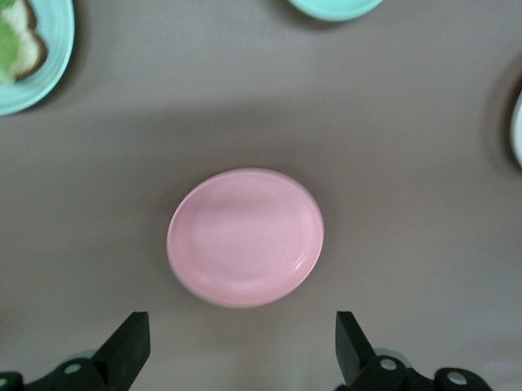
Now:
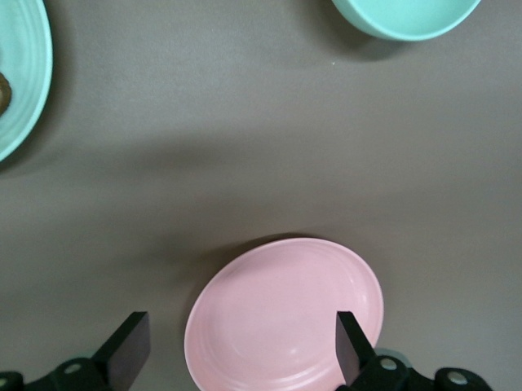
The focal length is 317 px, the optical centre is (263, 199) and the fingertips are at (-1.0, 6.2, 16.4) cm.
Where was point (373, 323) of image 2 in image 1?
[315, 242]
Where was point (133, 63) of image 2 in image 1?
[132, 29]
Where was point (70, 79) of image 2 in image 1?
[88, 38]
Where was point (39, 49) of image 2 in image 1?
[65, 18]
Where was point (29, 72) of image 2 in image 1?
[59, 34]
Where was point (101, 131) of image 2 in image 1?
[110, 79]
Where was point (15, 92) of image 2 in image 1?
[50, 48]
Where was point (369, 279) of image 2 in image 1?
[312, 206]
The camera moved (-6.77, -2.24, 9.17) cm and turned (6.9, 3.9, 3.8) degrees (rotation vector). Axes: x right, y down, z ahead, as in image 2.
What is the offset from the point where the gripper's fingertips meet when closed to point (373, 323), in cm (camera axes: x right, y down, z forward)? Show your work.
Same point in image 1: (315, 242)
Lens distortion: small
Corrected for the turn = (315, 242) rotated by (-6.9, -3.9, -3.8) degrees = (298, 278)
Disparity in x = 298 - 373 = -75 px
Pixels from centre = 298 - 263 = 35 px
Depth = (focal length * move right - pixels from centre * move ahead) / disparity = (317 * (-6.77) - 35 * 9.17) / (-75) = (-2146.09 - 320.95) / (-75) = -2467.04 / (-75) = 32.9 cm
Right of the camera: about 11.5 cm
Down from the camera: about 13.1 cm
Offset = (right, down, depth) - fingertips = (11.5, 13.1, 32.9) - (-1.0, 6.2, 16.4) = (12.5, 6.9, 16.5) cm
Between the fingers? no
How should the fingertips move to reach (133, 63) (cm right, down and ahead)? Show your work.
Same point in image 1: (132, 29)
Lens distortion: small
Corrected for the turn = (132, 29) rotated by (-6.9, -3.9, -3.8) degrees = (104, 80)
Disparity in x = 104 - 133 = -29 px
Pixels from centre = 104 - 263 = -159 px
Depth = (focal length * move right - pixels from centre * move ahead) / disparity = (317 * (-6.77) - (-159) * 9.17) / (-29) = (-2146.09 - (-1458.03)) / (-29) = -688.06 / (-29) = 23.7 cm
Right of the camera: about -9.9 cm
Down from the camera: about -10.3 cm
Offset = (right, down, depth) - fingertips = (-9.9, -10.3, 23.7) - (-1.0, 6.2, 16.4) = (-8.9, -16.5, 7.3) cm
Between the fingers? no
